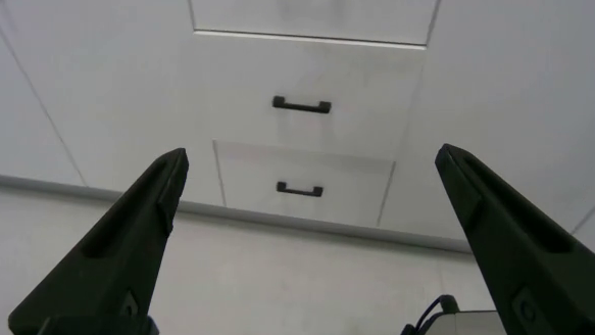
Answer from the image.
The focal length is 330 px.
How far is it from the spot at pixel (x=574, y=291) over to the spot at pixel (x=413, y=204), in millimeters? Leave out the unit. 679
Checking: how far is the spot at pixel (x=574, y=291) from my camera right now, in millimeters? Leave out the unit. 71
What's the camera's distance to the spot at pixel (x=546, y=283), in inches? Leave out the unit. 3.0
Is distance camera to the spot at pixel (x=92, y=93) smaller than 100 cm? yes
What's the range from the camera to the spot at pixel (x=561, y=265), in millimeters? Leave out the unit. 77
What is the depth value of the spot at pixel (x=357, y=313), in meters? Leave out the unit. 0.735
